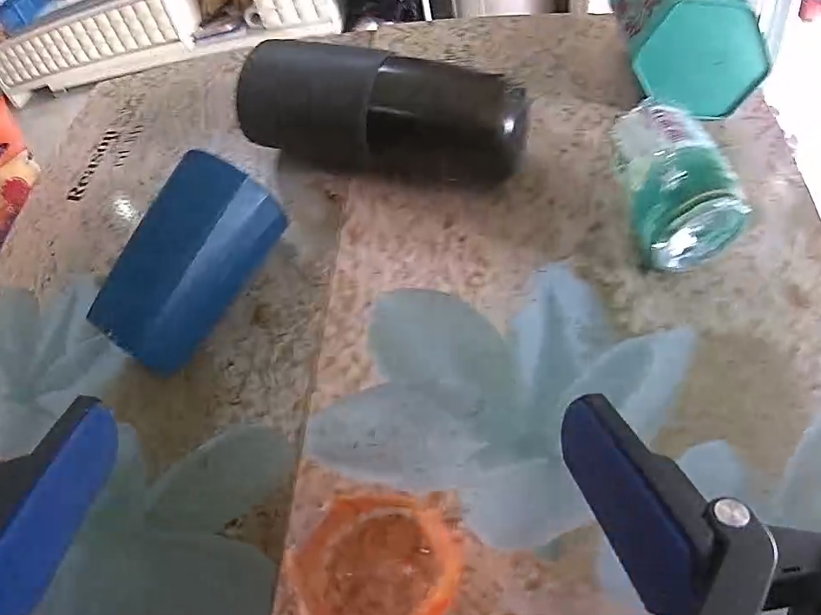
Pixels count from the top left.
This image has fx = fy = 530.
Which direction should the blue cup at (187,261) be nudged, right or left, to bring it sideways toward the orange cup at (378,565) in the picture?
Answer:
right
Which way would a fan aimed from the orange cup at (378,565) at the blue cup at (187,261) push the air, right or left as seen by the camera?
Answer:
left
